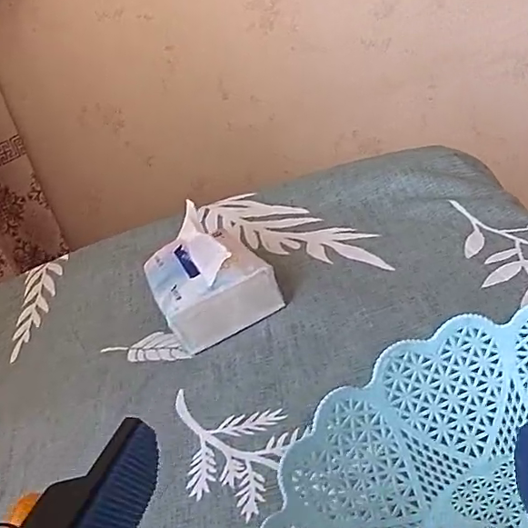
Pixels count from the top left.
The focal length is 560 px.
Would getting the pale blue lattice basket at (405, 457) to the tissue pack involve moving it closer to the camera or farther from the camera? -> Farther
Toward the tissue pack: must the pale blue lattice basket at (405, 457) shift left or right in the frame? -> Left
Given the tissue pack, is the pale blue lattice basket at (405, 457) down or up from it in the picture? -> Down
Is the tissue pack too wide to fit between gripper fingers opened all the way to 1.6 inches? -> Yes
